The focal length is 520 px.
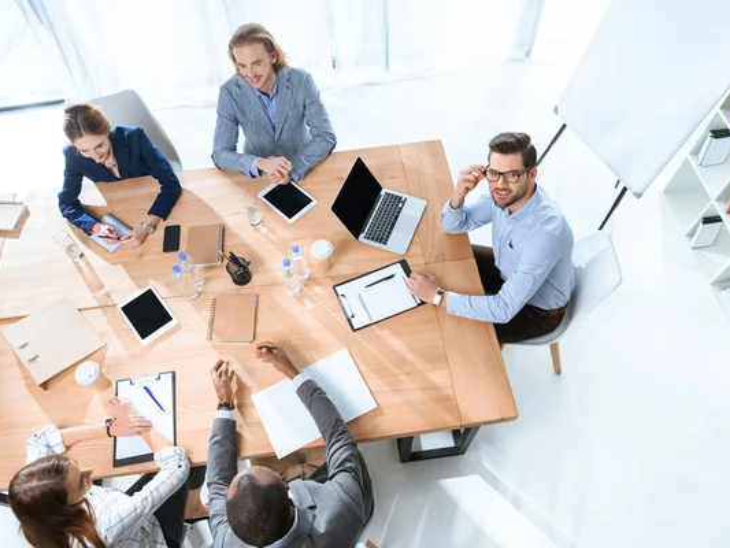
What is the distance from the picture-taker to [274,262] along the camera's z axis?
2.07m

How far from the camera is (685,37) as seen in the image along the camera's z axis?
2.22m

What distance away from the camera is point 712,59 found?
2.14 metres

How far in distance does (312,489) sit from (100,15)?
326 centimetres

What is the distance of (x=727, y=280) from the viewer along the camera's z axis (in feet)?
9.03

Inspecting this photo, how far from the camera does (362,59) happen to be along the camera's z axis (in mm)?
3848

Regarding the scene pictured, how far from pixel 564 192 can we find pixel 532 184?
5.01 feet

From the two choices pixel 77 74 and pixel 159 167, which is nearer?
pixel 159 167

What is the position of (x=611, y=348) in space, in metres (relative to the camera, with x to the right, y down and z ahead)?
(1.25, 0.38, 2.62)

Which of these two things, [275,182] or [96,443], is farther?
[275,182]

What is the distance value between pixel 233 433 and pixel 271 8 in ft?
9.58

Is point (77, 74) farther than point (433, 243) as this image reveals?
Yes

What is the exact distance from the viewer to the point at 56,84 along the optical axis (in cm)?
395

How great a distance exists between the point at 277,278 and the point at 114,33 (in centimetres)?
250

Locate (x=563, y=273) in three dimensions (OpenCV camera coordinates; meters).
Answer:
(0.74, 0.00, 1.94)

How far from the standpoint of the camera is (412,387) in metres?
1.76

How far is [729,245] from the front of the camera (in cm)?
290

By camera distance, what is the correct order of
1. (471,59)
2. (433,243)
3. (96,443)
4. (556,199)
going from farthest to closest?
1. (471,59)
2. (556,199)
3. (433,243)
4. (96,443)

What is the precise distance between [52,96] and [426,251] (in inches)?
136

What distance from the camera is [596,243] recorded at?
198 cm

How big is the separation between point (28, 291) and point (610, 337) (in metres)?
2.68

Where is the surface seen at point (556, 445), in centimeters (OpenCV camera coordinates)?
(88, 79, 238)

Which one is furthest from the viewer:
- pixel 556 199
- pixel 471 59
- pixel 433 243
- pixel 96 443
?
pixel 471 59
